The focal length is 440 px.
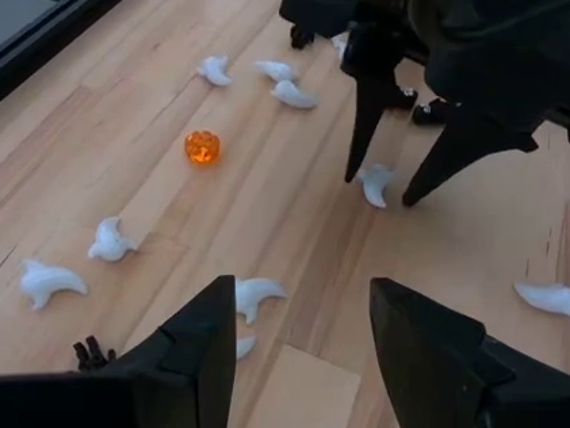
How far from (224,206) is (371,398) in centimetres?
13.6

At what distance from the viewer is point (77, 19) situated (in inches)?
14.10

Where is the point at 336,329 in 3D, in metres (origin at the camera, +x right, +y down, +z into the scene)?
(0.026, 0.060, 0.226)

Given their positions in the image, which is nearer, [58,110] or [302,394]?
[302,394]

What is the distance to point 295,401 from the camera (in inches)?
8.03

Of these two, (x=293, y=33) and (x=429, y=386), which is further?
(x=293, y=33)

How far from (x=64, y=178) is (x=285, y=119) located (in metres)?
0.151

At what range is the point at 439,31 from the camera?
6.60 inches

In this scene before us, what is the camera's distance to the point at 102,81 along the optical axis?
0.328 m

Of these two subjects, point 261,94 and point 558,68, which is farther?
point 261,94

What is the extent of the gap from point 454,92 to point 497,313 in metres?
0.130

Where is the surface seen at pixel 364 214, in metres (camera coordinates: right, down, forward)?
(0.049, 0.001, 0.270)

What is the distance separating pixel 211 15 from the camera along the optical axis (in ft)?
1.266

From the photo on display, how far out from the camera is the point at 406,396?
86 millimetres

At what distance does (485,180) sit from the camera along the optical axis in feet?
0.957

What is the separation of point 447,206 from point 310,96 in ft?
0.421

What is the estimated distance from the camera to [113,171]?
279mm

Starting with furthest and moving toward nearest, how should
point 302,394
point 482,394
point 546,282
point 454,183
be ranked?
point 454,183 → point 546,282 → point 302,394 → point 482,394

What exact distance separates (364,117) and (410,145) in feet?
0.238

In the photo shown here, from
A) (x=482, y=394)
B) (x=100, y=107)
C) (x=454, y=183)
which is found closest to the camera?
(x=482, y=394)

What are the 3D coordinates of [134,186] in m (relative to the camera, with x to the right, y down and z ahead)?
(-0.094, -0.017, 0.272)

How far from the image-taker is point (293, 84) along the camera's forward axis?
33.6 cm

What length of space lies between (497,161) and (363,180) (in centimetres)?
9.9
